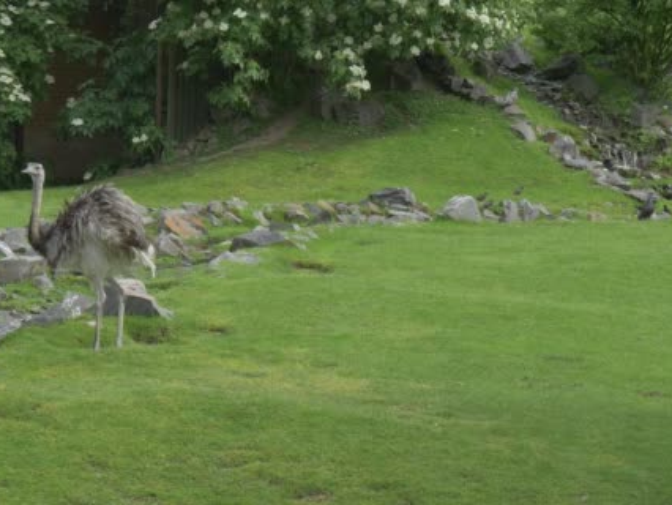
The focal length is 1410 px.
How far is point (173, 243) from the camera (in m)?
15.15
